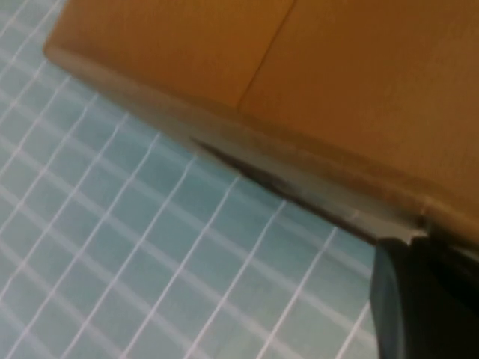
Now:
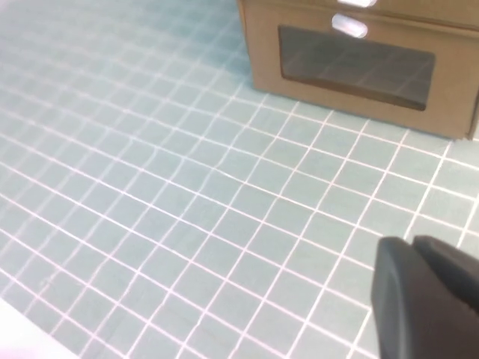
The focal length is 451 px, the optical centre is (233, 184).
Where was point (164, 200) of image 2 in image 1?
[202, 261]
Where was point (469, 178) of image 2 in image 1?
out of view
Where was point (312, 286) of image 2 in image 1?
out of view
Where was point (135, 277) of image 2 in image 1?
out of view
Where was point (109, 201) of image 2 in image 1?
[124, 253]
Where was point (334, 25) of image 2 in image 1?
out of view
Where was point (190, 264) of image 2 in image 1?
out of view
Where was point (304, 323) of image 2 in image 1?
out of view
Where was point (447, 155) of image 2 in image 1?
out of view
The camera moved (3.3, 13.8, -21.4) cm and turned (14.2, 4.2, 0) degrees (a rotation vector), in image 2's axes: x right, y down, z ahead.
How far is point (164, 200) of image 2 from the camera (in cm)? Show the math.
Same point in image 1: (202, 261)
Lens distortion: small
Corrected for the turn = (202, 261) rotated by (-14.2, -4.2, 0) degrees = (165, 385)
Parallax in y = 385 - 200 = 185 px
Pixels from centre = 385 - 184 = 201 px
Depth = (focal length × move down - pixels from centre × move ahead) / parallax = (451 × 13.8 - 201 × (-21.4)) / 185 = (6223.8 - (-4301.4)) / 185 = 10525.2 / 185 = 56.9 cm
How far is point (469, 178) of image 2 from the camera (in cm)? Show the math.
Same point in image 1: out of view, so can't triangulate
Depth by eye ≈ 49.0 cm
